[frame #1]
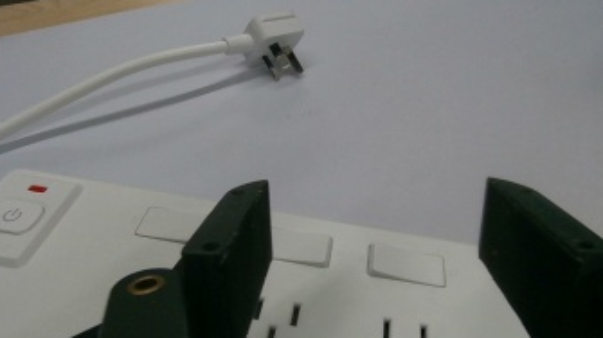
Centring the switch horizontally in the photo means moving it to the left.
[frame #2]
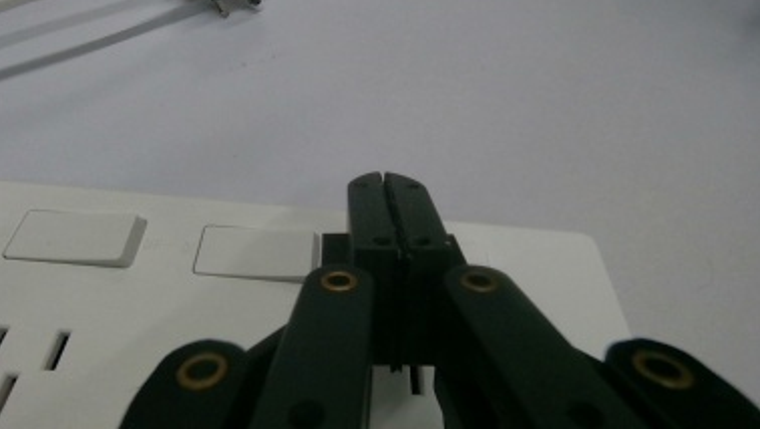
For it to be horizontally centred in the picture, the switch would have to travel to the right.
